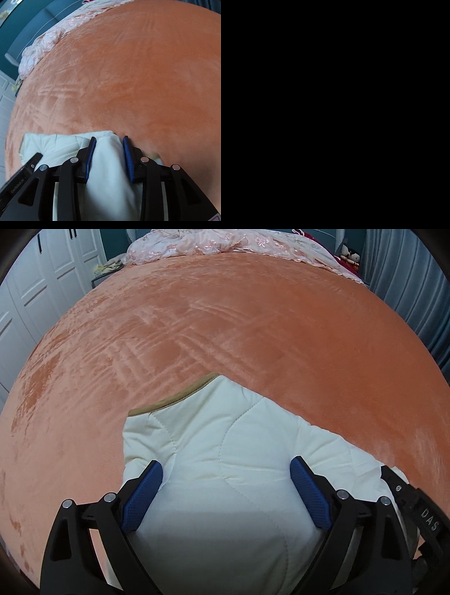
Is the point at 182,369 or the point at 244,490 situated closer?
the point at 244,490

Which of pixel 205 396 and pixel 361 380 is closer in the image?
pixel 205 396

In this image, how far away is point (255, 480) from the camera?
0.374 feet

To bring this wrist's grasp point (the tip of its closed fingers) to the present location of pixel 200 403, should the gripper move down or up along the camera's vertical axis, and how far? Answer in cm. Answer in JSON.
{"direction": "up", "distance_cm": 4.3}

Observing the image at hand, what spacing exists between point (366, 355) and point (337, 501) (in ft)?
0.976

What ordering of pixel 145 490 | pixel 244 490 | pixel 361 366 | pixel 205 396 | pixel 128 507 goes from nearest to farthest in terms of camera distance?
pixel 128 507 → pixel 145 490 → pixel 244 490 → pixel 205 396 → pixel 361 366

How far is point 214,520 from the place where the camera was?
9.5cm

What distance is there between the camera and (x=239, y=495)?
0.107 m

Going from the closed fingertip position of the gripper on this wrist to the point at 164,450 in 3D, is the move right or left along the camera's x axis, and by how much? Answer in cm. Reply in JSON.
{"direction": "left", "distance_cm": 4.8}

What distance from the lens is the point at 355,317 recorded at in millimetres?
307

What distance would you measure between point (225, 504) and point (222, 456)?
3.6cm

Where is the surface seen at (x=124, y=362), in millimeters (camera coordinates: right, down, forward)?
(-146, -72, 214)

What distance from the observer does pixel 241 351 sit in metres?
0.213

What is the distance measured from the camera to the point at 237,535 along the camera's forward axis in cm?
8.8

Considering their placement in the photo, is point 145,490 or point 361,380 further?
point 361,380

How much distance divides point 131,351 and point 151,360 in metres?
0.052

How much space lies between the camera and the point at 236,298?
30.1cm

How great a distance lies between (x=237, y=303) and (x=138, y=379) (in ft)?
0.777

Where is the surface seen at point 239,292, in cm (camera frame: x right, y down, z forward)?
(3.4, -26.9, 32.1)

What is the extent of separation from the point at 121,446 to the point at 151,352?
5.45 inches

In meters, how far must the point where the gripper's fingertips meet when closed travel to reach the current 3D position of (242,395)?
0.056

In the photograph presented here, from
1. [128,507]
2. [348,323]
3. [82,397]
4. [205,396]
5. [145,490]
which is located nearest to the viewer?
[128,507]

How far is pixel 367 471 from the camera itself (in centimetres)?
11.0

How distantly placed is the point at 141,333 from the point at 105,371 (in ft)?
0.294

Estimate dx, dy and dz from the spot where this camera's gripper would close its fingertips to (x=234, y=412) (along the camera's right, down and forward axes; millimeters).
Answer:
(8, -35, 13)

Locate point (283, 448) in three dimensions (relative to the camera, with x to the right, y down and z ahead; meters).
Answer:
(0.046, 0.029, 0.129)

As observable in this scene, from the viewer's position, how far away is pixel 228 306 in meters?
0.282
